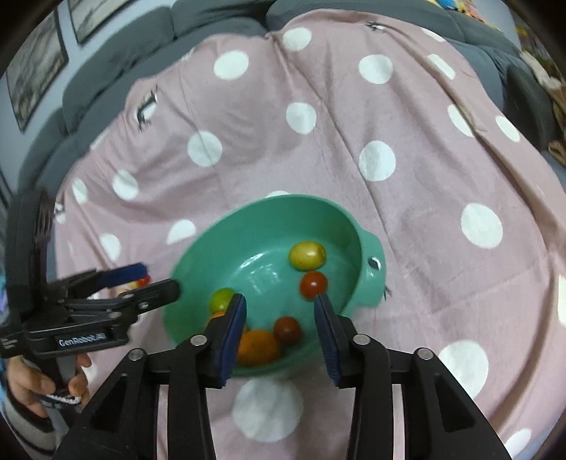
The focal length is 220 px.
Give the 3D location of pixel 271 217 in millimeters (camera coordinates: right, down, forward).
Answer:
(-13, -31, 273)

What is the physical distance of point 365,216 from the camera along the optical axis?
0.317 m

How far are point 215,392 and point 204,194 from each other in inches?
13.84

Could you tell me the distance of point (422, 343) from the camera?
165mm

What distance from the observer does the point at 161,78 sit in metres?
0.325

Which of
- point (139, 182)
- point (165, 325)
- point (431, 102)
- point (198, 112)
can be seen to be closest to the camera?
point (165, 325)

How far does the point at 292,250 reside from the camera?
0.263m

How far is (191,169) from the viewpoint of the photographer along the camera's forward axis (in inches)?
15.07

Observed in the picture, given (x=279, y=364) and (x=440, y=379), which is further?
(x=279, y=364)

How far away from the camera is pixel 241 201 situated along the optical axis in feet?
1.376

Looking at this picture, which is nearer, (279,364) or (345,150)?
(279,364)

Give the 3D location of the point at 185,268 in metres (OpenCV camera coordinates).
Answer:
(-0.117, 0.031, 0.246)

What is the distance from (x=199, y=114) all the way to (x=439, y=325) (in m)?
0.486

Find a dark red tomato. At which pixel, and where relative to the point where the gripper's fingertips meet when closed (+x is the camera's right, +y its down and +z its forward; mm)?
(287, 330), offset (4, 46, 64)

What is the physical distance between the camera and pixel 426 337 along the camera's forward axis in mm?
170

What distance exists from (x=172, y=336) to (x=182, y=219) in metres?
0.315

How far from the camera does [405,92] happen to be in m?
0.260

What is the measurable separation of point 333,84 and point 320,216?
284mm
